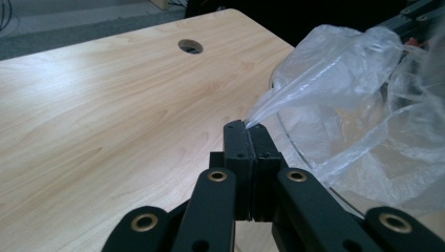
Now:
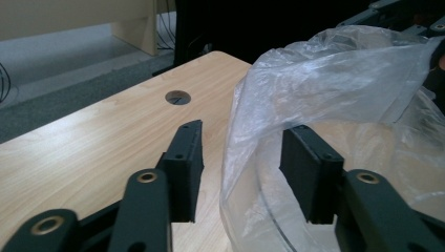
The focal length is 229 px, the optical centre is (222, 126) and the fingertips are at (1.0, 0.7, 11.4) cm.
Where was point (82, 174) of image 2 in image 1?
[93, 99]
